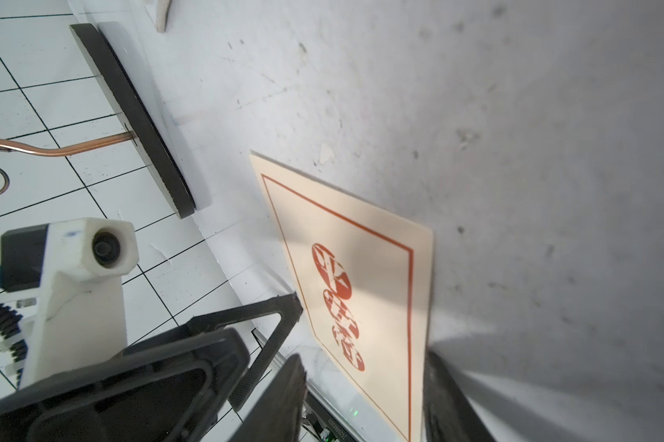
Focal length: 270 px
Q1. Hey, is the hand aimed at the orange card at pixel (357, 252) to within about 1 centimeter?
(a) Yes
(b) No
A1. b

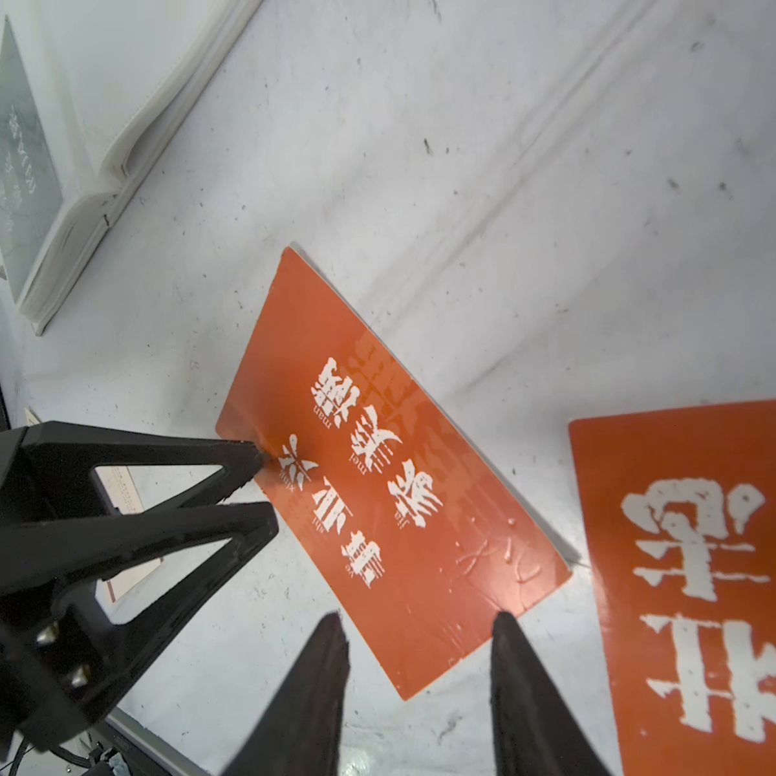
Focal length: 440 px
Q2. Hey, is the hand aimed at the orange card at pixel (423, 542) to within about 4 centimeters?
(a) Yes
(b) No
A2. a

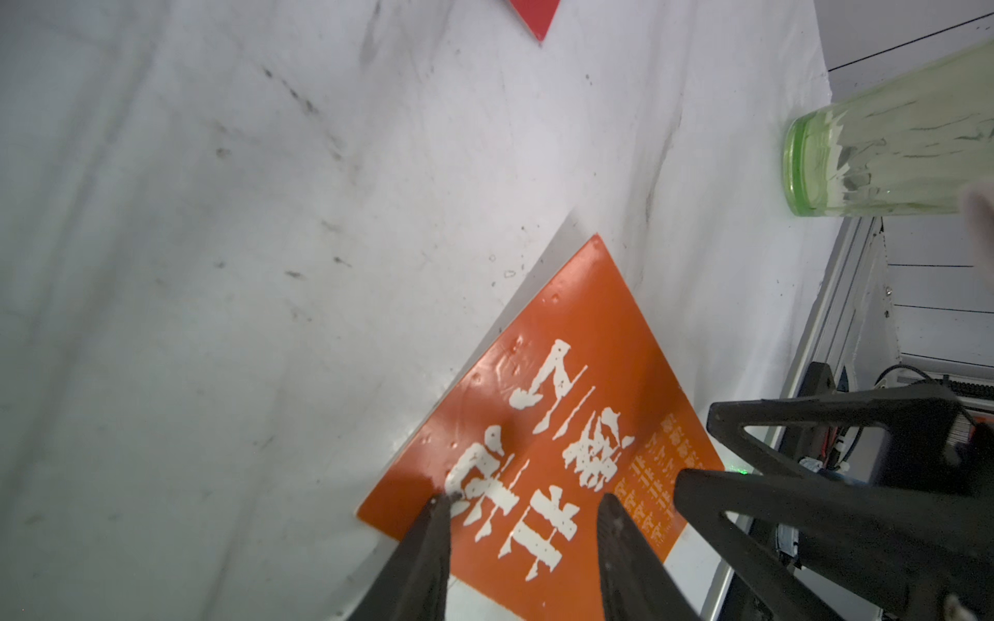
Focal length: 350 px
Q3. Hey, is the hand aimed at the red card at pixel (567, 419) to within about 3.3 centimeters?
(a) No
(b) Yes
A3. b

